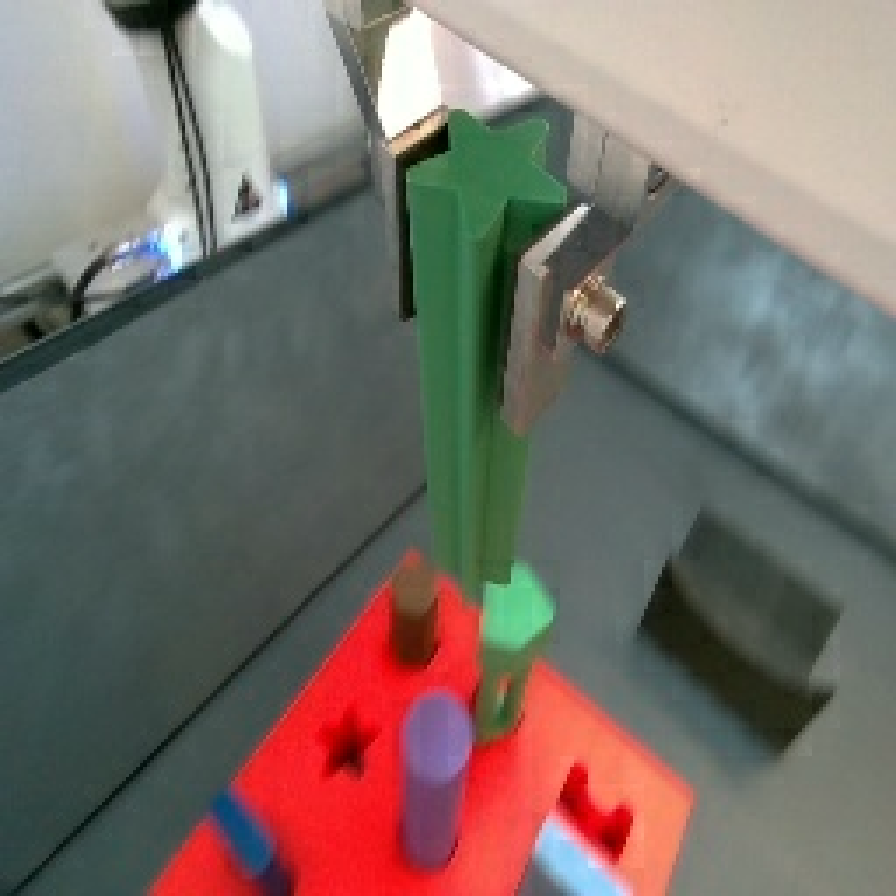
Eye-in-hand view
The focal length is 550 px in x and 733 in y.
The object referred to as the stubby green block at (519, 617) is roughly 10 cm long.
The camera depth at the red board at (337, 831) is 32 cm.
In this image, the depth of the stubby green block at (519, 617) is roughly 29 cm.
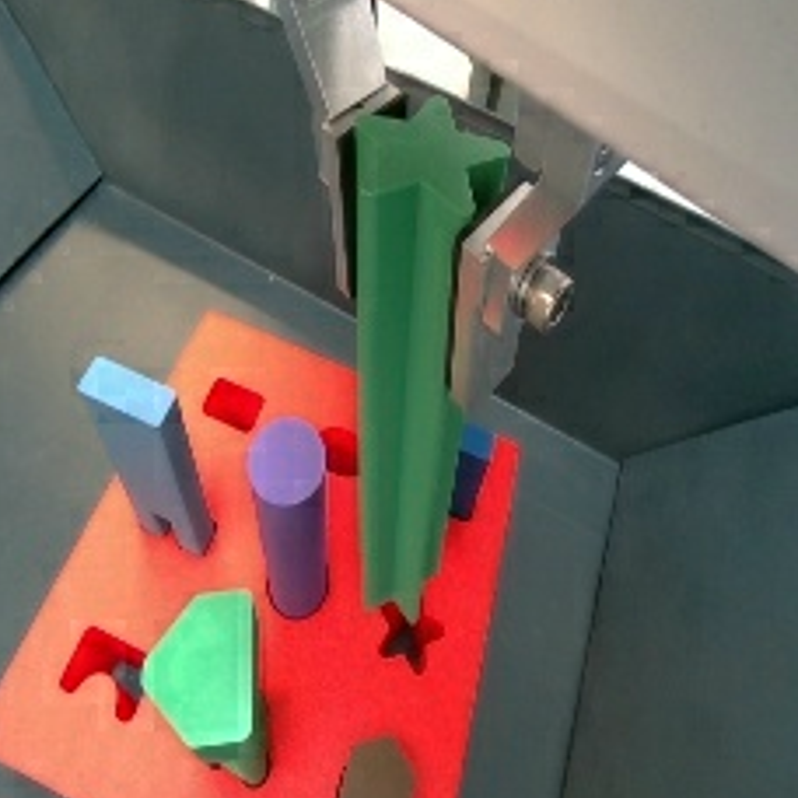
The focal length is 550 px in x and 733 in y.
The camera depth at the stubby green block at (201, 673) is 19 cm.
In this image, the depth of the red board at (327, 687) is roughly 29 cm.
